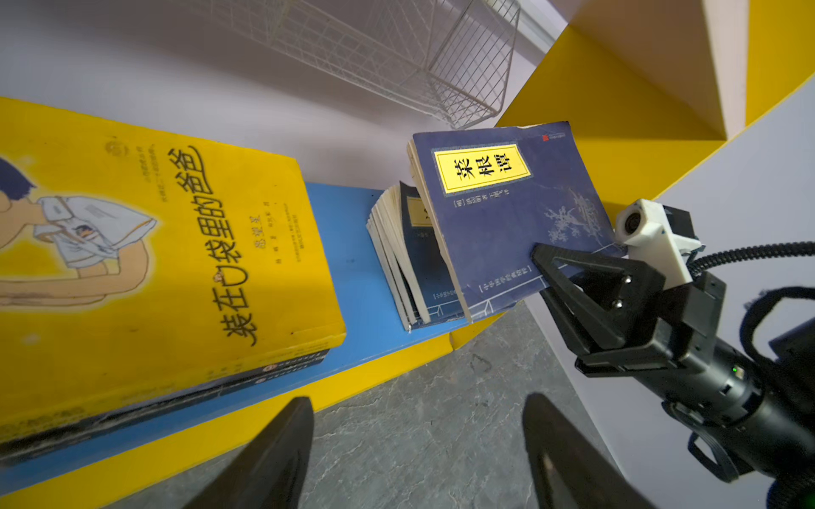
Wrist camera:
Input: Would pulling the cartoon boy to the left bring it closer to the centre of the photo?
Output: No
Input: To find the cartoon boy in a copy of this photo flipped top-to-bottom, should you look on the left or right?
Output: Left
